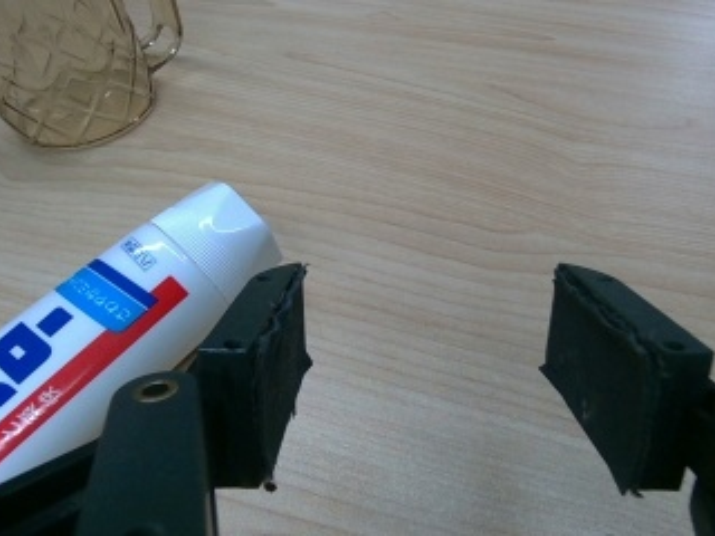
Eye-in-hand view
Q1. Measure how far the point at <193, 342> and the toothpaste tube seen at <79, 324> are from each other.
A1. 30 mm

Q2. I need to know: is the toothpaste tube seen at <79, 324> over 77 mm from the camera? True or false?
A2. True

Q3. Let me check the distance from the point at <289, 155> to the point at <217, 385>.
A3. 169 mm

